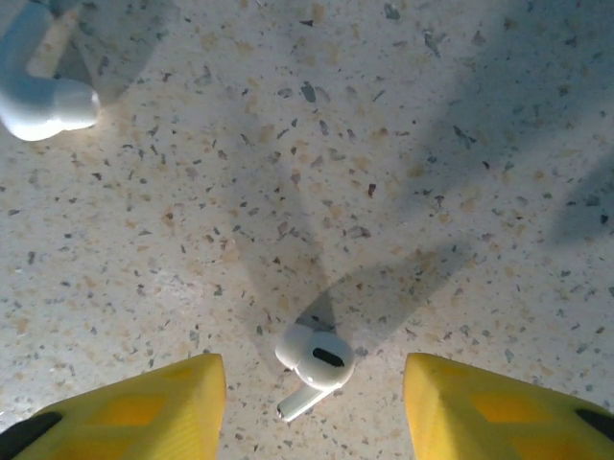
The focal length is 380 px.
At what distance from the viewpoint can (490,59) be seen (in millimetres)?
89

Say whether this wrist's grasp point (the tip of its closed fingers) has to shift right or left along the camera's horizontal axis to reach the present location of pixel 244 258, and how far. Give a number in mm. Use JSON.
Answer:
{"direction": "left", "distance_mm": 20}

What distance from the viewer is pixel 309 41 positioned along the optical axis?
91 millimetres

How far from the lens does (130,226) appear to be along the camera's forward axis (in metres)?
0.108

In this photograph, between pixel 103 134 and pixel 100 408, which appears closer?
pixel 100 408

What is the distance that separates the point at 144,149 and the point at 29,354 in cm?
8.2

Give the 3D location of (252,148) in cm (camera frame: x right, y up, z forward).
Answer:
(-1.5, 2.3, 9.9)

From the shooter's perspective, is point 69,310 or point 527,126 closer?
point 527,126

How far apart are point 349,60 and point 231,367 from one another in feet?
0.310

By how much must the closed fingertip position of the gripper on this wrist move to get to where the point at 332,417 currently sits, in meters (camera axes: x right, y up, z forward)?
(0.006, -0.024, 0.025)

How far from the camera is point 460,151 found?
95 millimetres

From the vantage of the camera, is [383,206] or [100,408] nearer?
[100,408]

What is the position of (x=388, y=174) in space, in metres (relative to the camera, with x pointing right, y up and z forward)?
(0.021, 0.015, 0.098)

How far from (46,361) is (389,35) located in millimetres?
144

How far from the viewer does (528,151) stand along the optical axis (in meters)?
0.093

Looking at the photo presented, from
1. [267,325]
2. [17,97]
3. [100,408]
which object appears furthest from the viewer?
[267,325]

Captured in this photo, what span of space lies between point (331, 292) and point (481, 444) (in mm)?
58

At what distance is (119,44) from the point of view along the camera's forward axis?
0.314ft

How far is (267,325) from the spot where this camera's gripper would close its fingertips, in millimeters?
25

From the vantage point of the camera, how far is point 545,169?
0.094m

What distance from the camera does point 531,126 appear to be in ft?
0.300

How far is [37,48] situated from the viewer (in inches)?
3.75

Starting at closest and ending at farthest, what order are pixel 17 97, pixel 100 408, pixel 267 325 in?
1. pixel 100 408
2. pixel 17 97
3. pixel 267 325

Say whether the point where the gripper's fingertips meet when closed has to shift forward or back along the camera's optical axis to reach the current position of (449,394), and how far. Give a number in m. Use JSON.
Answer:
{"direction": "back", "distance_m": 0.024}

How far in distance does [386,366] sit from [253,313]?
0.140 feet

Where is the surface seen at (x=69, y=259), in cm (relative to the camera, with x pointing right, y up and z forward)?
(-7.2, -0.8, 11.3)

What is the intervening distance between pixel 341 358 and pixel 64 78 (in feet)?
0.351
